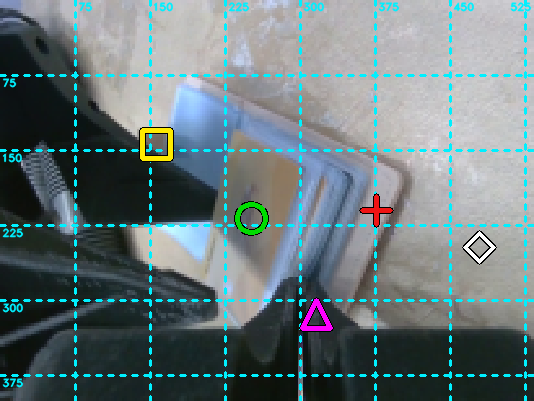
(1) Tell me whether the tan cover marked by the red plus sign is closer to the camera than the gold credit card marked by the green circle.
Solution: Yes.
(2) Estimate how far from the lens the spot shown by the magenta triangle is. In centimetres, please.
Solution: 10.0 centimeters.
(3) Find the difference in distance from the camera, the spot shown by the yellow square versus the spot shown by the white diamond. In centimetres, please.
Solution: 16.3 centimeters.
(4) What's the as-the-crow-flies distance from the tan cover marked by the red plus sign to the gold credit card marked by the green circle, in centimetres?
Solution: 5.9 centimeters.
